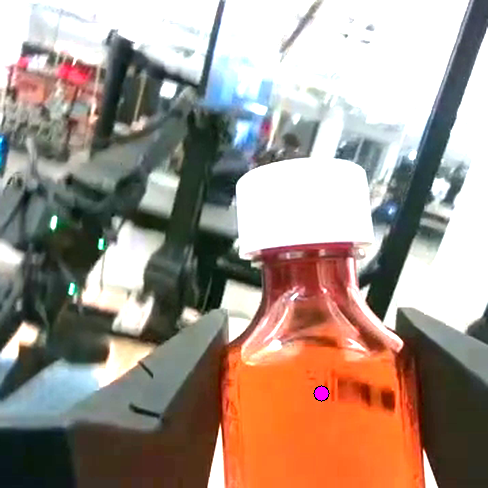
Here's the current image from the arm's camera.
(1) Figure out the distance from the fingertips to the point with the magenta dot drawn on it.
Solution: Around 30mm.
